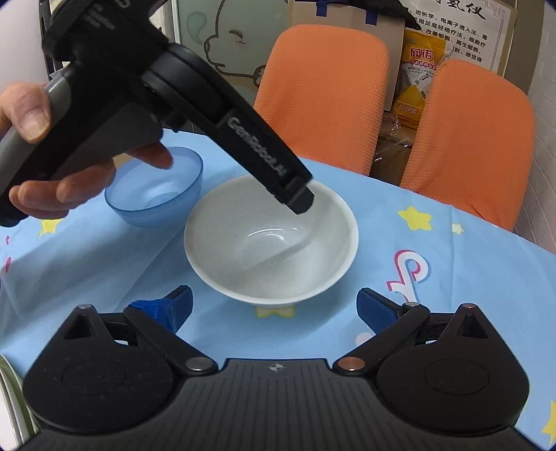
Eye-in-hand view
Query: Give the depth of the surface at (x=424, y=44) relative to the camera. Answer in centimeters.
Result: ~67.5 cm
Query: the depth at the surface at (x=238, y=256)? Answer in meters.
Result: ~0.209 m
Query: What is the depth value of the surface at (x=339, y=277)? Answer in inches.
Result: ~5.8 in
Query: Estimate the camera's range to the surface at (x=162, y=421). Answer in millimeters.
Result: ~35 mm
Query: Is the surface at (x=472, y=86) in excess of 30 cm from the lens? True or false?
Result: true
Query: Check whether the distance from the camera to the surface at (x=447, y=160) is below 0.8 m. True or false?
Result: true
